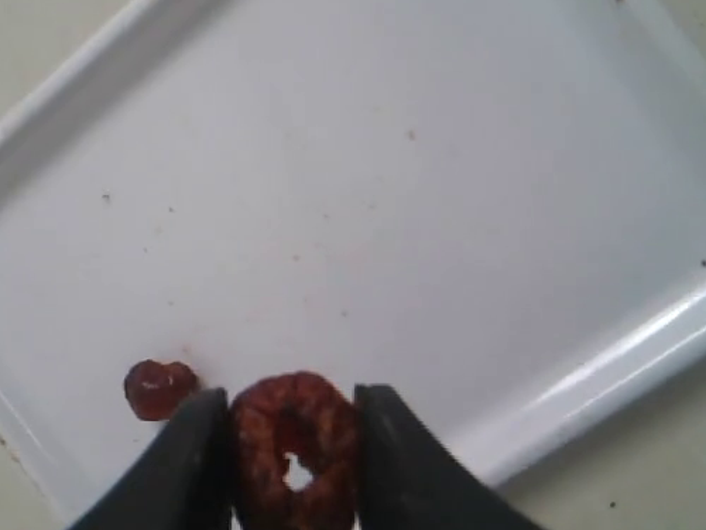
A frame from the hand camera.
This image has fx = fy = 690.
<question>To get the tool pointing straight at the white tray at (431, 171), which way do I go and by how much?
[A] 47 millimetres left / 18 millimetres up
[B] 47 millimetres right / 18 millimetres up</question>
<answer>B</answer>
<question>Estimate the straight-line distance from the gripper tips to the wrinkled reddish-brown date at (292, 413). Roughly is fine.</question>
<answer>12 millimetres</answer>
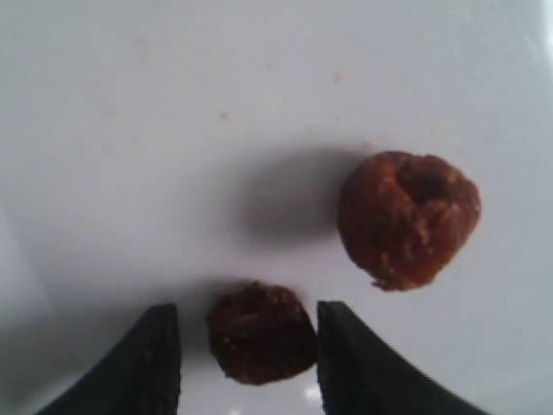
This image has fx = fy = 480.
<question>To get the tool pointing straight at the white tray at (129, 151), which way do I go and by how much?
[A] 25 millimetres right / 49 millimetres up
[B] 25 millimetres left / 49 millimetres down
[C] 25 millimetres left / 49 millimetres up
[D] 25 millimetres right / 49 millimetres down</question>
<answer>C</answer>
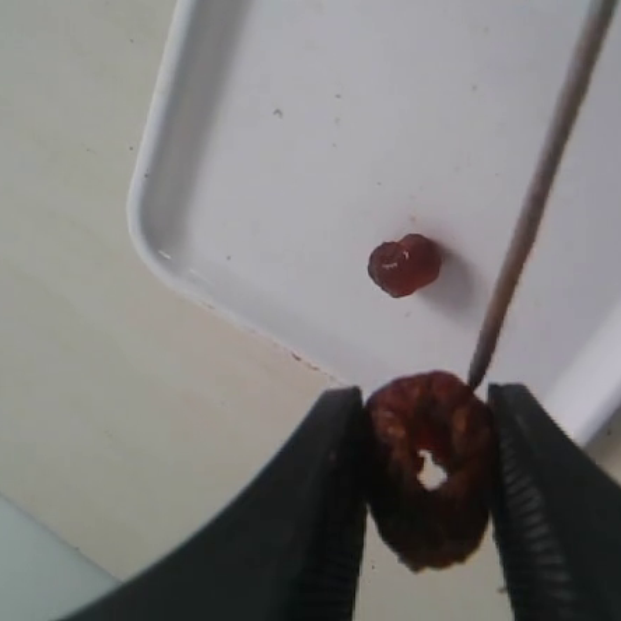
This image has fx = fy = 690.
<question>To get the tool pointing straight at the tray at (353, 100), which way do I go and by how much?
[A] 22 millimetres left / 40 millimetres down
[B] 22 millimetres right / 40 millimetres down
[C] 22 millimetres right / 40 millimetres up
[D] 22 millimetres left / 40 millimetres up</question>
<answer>D</answer>
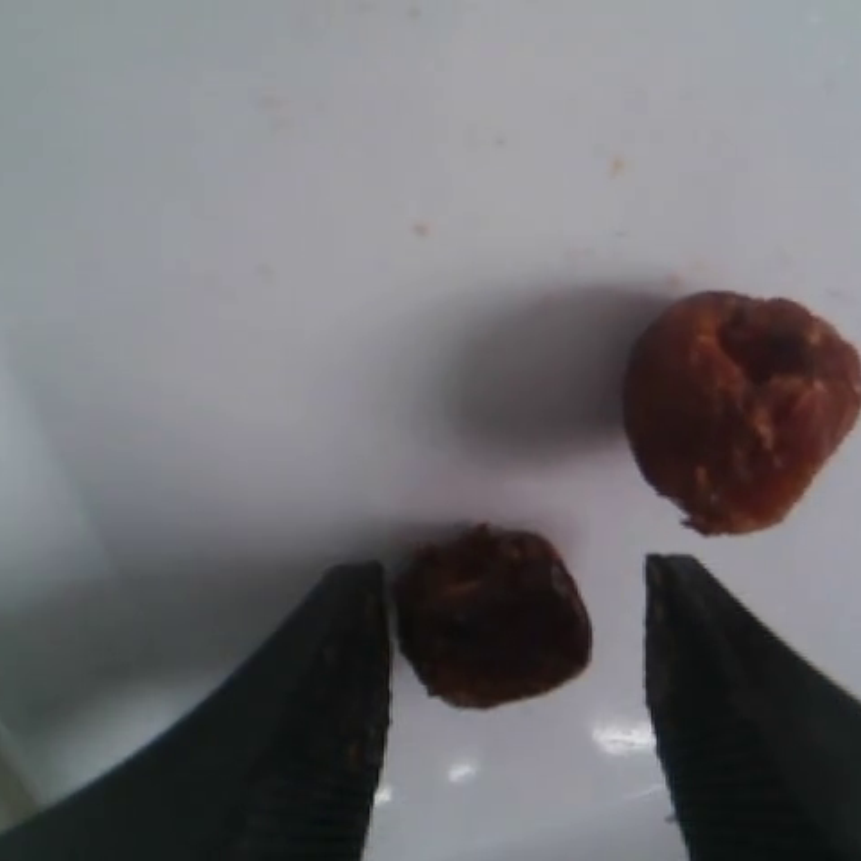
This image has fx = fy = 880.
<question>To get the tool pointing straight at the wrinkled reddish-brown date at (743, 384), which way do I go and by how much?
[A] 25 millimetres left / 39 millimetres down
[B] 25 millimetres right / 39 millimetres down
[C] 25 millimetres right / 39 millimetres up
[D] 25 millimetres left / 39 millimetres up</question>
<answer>C</answer>
